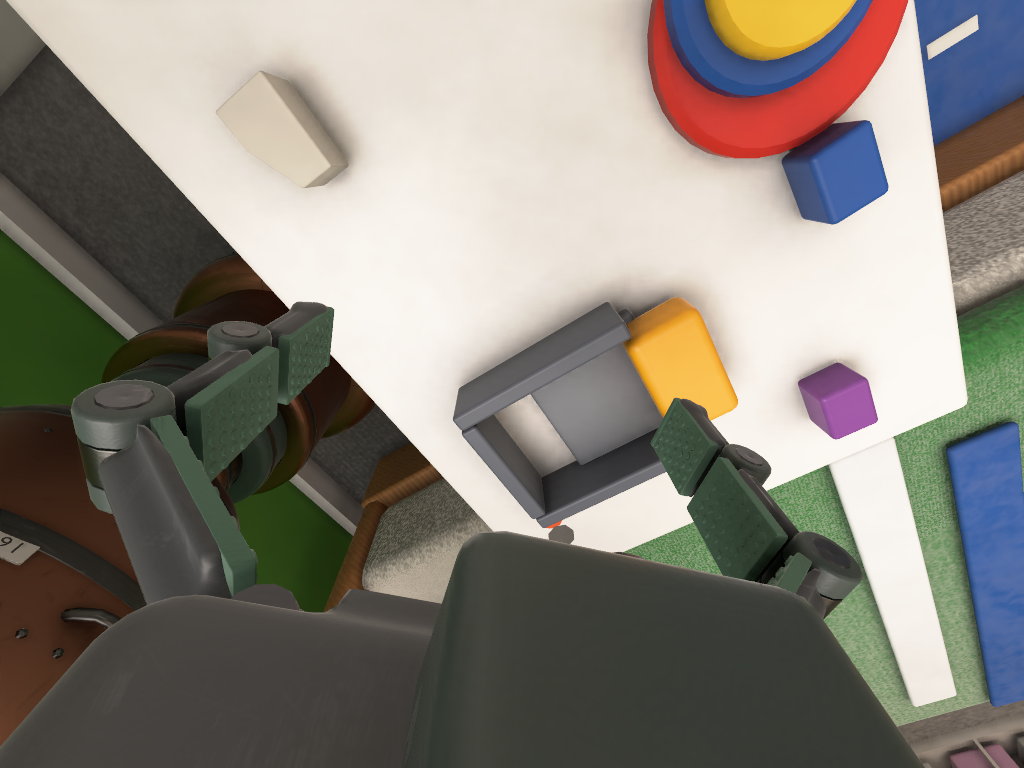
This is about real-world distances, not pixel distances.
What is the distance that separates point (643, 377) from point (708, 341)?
49 millimetres

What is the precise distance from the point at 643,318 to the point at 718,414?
0.304ft

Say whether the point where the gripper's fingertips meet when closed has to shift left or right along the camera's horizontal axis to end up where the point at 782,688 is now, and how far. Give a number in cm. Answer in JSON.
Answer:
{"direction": "right", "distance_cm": 2.0}

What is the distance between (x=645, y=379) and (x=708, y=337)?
50 mm

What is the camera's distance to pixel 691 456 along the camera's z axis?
15.5cm

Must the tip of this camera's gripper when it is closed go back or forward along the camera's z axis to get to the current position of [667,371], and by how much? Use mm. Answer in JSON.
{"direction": "forward", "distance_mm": 127}

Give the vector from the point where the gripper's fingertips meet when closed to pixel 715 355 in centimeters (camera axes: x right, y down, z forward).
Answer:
(14.5, -1.8, 12.3)

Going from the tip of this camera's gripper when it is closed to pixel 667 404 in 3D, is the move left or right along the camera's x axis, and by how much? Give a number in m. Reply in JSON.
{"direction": "right", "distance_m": 0.118}

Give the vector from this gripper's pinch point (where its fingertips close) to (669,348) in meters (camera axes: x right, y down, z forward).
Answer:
(0.111, -0.023, 0.118)

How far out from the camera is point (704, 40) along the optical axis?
0.22 metres

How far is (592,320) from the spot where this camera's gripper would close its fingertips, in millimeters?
153

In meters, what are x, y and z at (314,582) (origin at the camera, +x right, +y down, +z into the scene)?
(-0.586, 0.589, 1.255)

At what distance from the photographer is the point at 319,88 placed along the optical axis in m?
0.26

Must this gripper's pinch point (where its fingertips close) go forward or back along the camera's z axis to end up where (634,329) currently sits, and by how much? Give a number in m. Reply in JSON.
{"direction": "forward", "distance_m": 0.131}

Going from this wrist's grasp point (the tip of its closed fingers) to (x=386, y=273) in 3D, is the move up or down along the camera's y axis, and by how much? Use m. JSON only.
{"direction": "up", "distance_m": 0.079}

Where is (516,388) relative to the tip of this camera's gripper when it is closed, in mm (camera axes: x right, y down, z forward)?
(6, 5, 125)

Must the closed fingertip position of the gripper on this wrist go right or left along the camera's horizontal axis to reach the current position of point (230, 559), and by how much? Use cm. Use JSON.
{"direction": "left", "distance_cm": 4.0}

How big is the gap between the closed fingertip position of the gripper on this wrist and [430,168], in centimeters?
18.1

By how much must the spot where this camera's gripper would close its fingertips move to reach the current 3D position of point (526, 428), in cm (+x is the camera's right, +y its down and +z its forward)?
(1.5, 4.1, 20.1)

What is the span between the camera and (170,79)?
25.2 cm
